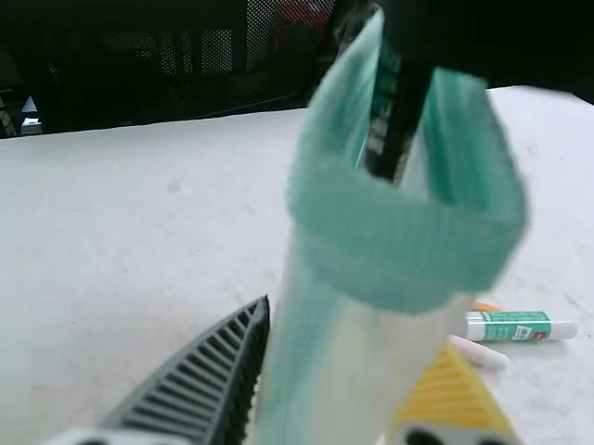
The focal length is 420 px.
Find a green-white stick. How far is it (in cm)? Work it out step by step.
Position in the image: (519, 326)
Opposite edges: (521, 311), (521, 341)
Size in pixels = 341 - 311 = 30 px
Real size ≈ 2.0 cm
Distance from the camera = focal length · real size / size in pixels = 420 · 2.0 / 30 = 28.0 cm
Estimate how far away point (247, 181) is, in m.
0.419
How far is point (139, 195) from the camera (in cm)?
39.4
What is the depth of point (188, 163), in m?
0.436
